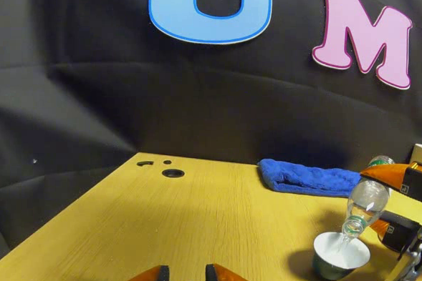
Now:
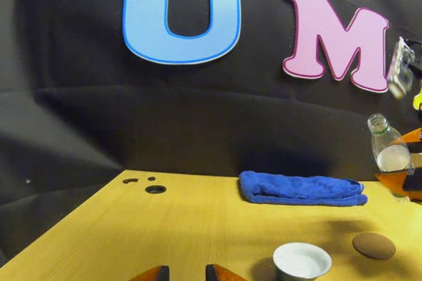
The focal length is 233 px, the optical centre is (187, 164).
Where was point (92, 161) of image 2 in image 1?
[105, 142]
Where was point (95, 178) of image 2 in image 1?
[107, 160]
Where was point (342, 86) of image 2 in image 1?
[368, 79]
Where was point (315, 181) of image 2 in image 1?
[334, 174]
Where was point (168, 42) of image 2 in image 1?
[196, 21]
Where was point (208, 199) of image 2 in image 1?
[228, 185]
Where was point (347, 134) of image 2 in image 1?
[369, 128]
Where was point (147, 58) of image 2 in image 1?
[173, 35]
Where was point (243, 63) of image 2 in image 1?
[272, 48]
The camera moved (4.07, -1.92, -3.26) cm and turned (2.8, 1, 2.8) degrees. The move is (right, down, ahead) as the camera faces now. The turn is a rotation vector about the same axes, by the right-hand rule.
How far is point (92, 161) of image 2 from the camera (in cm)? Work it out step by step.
In image 1: (105, 142)
Lens distortion: too large to triangulate
Depth by eye ~ 72.3 cm
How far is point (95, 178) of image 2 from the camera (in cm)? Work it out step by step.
In image 1: (107, 160)
Lens distortion: too large to triangulate
Depth by eye ~ 74.4 cm
